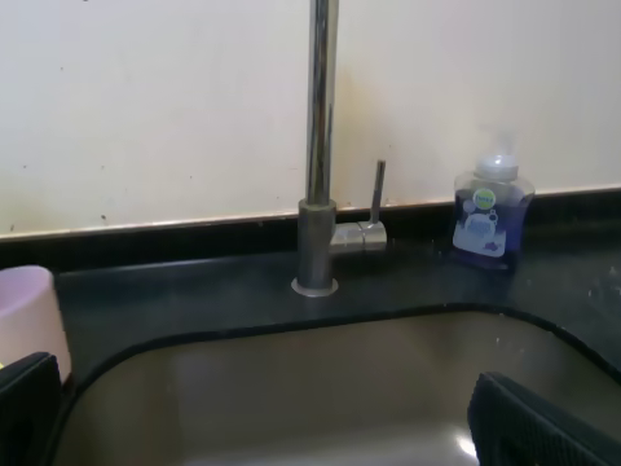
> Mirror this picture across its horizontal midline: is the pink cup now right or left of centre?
Left
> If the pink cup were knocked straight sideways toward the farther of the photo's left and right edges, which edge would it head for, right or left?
Right
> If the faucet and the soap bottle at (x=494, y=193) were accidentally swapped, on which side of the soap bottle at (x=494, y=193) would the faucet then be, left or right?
Right
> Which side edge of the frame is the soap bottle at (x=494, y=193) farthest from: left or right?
Left
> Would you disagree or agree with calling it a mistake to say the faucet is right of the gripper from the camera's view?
Disagree
